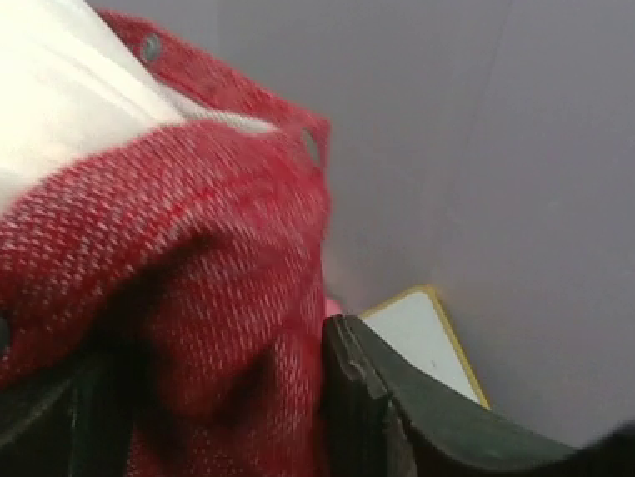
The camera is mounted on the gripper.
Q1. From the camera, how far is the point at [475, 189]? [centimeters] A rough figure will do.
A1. 59 centimeters.

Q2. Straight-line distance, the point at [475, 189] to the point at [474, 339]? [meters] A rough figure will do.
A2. 0.15 meters.

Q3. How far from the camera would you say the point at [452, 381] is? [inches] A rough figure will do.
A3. 24 inches.

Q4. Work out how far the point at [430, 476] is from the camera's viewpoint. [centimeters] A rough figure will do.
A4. 7 centimeters.

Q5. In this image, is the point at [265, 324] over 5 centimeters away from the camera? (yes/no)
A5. Yes.

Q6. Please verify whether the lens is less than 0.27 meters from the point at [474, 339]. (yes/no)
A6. No.

